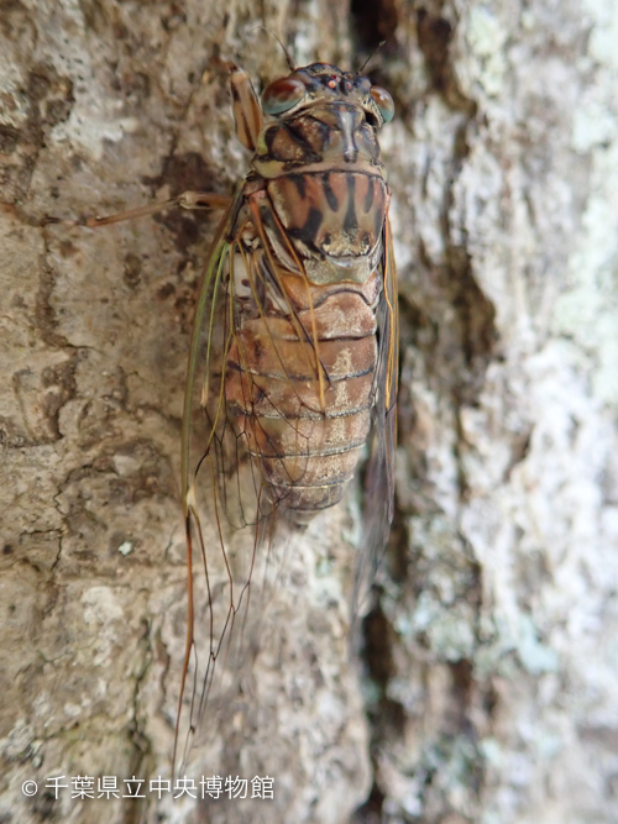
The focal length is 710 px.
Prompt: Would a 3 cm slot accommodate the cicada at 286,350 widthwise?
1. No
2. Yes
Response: 2.

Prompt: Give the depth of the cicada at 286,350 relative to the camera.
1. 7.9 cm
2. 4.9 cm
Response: 2.

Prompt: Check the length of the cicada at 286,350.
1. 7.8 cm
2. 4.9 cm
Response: 2.

